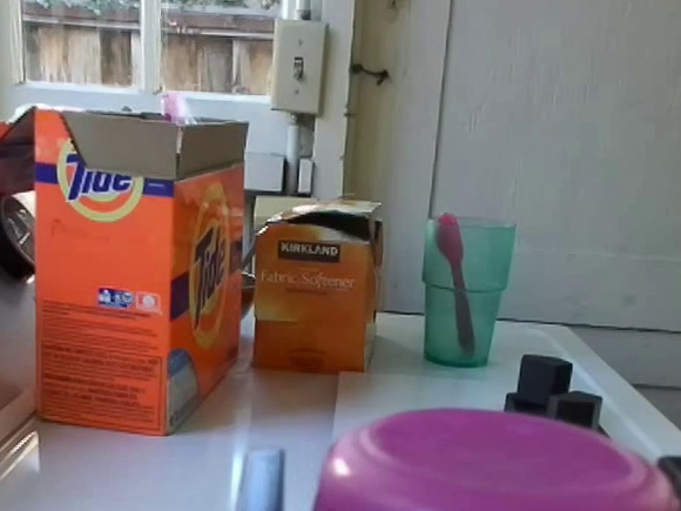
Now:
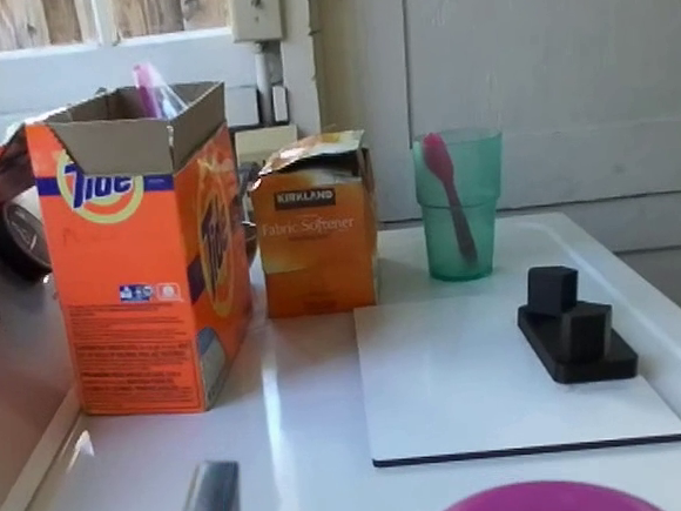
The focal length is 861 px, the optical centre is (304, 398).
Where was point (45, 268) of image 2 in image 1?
[31, 266]
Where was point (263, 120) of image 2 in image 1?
[286, 189]
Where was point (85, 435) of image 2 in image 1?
[32, 436]
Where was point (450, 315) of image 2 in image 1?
[437, 392]
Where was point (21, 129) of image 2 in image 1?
[31, 111]
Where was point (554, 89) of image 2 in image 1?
[576, 212]
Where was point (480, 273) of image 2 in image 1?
[475, 362]
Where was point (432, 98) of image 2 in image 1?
[454, 198]
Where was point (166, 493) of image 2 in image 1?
[101, 504]
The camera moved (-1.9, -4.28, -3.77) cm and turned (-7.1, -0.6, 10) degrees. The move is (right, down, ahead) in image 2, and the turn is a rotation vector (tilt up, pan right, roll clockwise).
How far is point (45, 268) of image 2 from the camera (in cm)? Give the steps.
Match in image 1: (31, 266)
Lens distortion: small
Without the rotation = (31, 266) rotated by (7.1, 0.6, -10) degrees = (6, 206)
Shift in y = 206 − 268 = -62 px
Pixels from centre = 206 − 398 = -192 px
Depth = (focal length × move down − pixels from centre × move ahead) / shift = (861 × (-4.28) − (-192) × (-3.77)) / (-62) = (-3685.08 − 723.84) / (-62) = -4408.92 / (-62) = 71.1 cm
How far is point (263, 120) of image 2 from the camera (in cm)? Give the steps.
Match in image 1: (286, 189)
Lens distortion: small
Without the rotation = (286, 189) rotated by (7.1, 0.6, -10) degrees = (248, 78)
Shift in y = 78 − 120 = -42 px
Pixels from centre = 78 − 398 = -320 px
Depth = (focal length × move down − pixels from centre × move ahead) / shift = (861 × (-4.28) − (-320) × (-3.77)) / (-42) = (-3685.08 − 1206.4) / (-42) = -4891.48 / (-42) = 116.5 cm
